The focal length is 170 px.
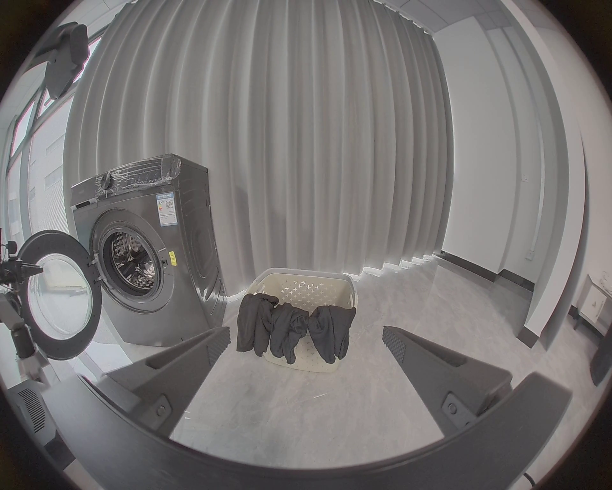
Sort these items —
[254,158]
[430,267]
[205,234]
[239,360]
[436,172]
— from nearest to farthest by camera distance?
[239,360] < [205,234] < [254,158] < [436,172] < [430,267]

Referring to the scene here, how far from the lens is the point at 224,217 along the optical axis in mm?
905

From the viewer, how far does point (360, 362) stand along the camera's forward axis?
23.82 inches

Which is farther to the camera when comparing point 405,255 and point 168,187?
point 405,255

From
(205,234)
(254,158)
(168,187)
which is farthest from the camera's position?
(254,158)

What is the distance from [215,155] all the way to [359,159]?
89.9cm

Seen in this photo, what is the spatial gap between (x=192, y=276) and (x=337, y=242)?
91.8cm

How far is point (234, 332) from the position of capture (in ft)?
2.516

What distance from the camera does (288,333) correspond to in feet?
1.459

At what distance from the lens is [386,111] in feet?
3.096

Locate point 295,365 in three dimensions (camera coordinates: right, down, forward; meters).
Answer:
(-0.045, 0.483, 0.572)

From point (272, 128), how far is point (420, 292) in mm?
1507

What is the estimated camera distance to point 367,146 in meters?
0.981

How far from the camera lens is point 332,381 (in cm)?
53.6

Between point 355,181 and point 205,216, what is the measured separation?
37.52 inches

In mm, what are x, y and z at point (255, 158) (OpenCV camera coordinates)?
(-288, -490, 853)

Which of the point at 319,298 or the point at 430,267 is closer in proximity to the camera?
the point at 319,298

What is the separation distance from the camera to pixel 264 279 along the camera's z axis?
67.1 centimetres

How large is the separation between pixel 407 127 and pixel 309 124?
837mm

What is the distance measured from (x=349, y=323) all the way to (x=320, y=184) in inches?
32.09

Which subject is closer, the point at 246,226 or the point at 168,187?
the point at 168,187

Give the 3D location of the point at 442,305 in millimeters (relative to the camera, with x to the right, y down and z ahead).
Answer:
(935, 415, 896)

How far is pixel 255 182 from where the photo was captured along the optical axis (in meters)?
0.897
